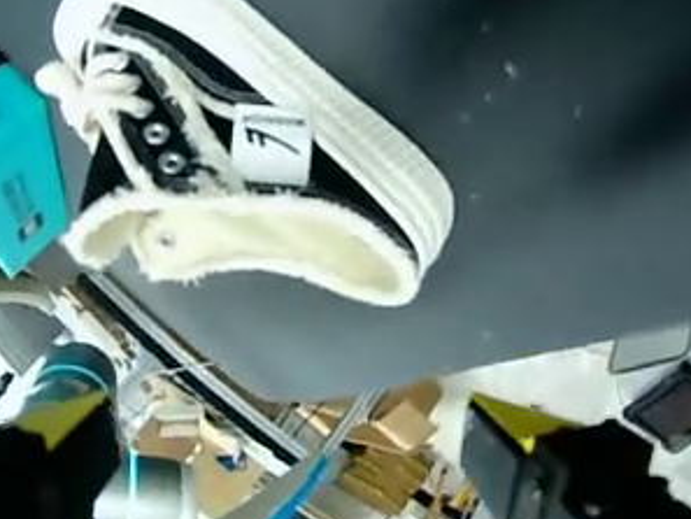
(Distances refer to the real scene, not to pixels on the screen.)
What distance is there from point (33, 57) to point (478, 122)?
44.2 centimetres

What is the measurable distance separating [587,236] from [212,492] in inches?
73.45

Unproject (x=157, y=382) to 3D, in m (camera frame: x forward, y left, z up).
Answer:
(1.486, 0.606, -0.417)

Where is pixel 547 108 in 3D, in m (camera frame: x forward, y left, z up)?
(0.177, -0.082, 0.058)

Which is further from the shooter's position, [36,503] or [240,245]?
[240,245]

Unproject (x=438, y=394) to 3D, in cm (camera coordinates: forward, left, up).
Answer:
(209.5, -42.1, -60.0)

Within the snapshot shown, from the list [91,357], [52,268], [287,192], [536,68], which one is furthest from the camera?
[52,268]

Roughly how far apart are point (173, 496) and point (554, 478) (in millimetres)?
513

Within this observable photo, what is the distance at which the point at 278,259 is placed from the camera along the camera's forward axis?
0.261m

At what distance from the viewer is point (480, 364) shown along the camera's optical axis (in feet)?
1.117

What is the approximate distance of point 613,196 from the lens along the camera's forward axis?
0.187 metres

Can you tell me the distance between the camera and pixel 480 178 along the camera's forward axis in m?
0.222

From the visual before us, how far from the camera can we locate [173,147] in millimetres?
193

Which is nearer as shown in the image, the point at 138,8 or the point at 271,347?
the point at 138,8

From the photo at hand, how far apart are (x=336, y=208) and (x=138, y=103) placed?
0.101m

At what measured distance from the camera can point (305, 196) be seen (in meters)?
0.204

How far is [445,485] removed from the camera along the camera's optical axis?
276.9 centimetres

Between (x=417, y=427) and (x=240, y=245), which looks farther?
(x=417, y=427)

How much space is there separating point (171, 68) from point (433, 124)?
0.125 meters

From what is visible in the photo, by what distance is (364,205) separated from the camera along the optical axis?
214 mm

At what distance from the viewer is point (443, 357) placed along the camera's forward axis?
35.9 centimetres

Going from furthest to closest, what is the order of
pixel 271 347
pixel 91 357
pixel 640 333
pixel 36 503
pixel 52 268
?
1. pixel 52 268
2. pixel 271 347
3. pixel 91 357
4. pixel 640 333
5. pixel 36 503

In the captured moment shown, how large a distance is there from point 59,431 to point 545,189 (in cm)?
20.3
